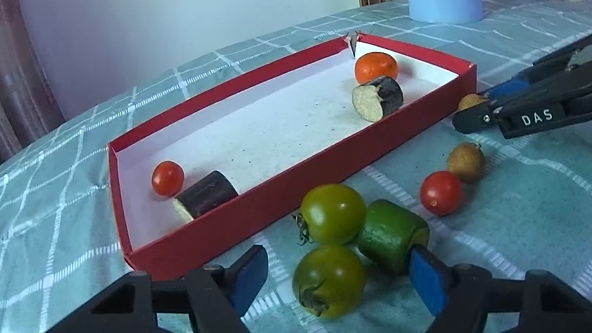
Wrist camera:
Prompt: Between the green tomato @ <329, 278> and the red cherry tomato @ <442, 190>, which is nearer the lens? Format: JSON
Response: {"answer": "green tomato"}

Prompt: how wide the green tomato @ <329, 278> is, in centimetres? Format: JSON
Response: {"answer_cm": 3.1}

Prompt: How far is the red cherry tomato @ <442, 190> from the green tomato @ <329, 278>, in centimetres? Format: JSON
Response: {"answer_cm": 8.6}

